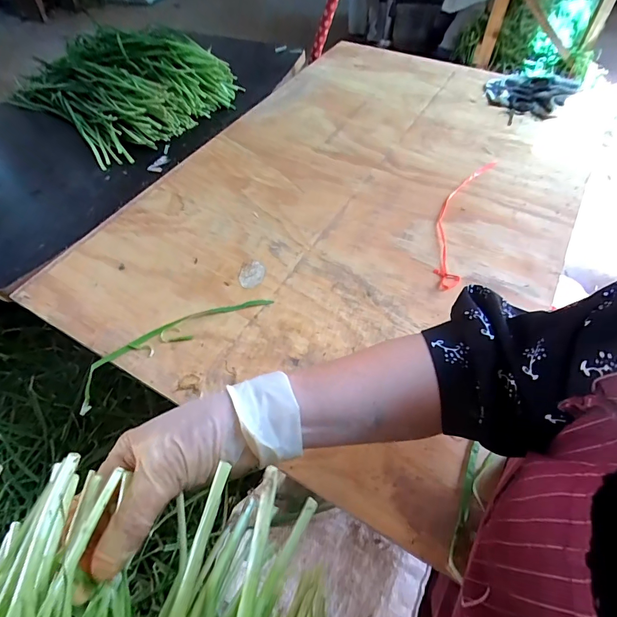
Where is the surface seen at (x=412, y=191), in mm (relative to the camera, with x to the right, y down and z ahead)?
(166, -187, 623)

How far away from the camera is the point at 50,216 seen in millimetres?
630

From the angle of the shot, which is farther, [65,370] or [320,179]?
[65,370]

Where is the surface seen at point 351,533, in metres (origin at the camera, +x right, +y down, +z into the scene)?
(0.044, 0.227, 0.389)

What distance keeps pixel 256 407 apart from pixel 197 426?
0.04 metres

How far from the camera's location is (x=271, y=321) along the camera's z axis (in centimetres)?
47.3

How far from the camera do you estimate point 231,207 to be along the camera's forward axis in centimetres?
59.9

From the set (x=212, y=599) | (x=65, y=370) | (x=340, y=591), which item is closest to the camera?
(x=212, y=599)

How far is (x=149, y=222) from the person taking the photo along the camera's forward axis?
58.9cm

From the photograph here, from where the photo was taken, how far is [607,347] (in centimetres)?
20.7

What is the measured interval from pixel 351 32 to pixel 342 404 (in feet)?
9.08

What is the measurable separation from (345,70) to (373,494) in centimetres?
89.9

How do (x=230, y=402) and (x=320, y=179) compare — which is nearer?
(x=230, y=402)

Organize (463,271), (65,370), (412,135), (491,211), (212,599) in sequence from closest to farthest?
(212,599) → (463,271) → (491,211) → (412,135) → (65,370)

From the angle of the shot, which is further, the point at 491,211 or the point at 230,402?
the point at 491,211

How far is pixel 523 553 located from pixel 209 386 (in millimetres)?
322

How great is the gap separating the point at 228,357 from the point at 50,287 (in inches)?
10.83

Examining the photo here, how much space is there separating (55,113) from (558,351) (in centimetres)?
101.5

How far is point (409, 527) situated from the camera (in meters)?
0.34

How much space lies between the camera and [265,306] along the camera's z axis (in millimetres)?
488

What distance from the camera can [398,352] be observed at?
290mm

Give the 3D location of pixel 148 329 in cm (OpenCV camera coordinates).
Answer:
(-19.3, 2.5, 47.1)

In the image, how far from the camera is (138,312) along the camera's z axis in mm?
485
